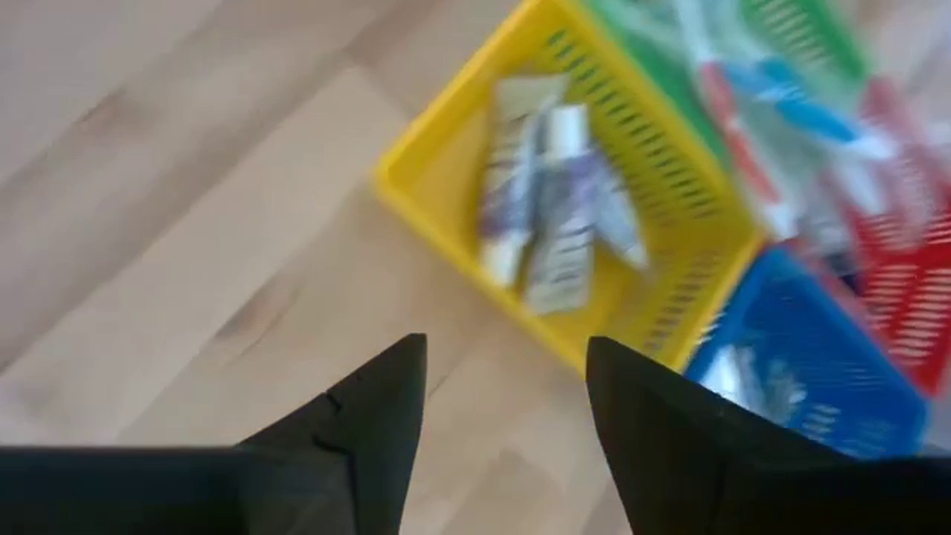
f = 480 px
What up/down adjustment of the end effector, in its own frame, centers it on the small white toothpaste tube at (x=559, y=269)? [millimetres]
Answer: 25 mm down
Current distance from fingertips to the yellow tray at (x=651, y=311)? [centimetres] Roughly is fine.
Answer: Approximately 15 cm
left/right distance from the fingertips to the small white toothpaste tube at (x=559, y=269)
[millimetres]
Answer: 32 mm right
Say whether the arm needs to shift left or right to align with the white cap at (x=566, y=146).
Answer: Right
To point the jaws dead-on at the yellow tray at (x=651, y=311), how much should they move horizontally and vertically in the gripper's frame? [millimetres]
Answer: 80 mm right, 47 mm down
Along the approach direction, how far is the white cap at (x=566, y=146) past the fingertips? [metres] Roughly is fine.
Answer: Approximately 0.13 m
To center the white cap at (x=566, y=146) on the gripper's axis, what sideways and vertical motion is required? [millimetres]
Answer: 32 mm right, 33 mm up
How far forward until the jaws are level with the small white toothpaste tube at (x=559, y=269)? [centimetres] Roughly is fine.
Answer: Approximately 12 cm
